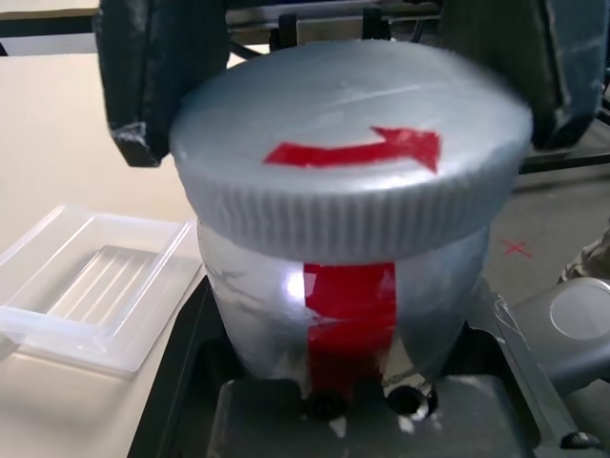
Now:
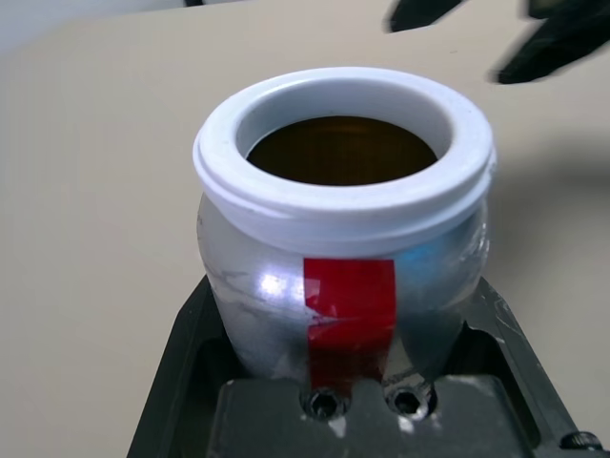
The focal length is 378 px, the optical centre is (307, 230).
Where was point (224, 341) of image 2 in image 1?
on the gripper
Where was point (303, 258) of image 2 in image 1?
moved
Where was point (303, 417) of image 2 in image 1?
on the gripper
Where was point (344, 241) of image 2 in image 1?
moved
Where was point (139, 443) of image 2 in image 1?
on the gripper
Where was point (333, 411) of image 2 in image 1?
on the gripper
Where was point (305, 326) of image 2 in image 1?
on the gripper
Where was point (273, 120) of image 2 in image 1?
moved
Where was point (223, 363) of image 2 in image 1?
on the gripper
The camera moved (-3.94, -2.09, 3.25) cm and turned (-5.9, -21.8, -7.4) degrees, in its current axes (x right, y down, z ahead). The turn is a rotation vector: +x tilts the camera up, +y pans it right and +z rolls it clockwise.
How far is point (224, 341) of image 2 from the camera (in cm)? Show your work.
In image 1: it moves with the camera, so can't triangulate
Estimated depth ~ 7.9 cm
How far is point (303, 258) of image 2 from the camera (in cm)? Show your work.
In image 1: it moved, so can't triangulate
Estimated depth ~ 5.9 cm
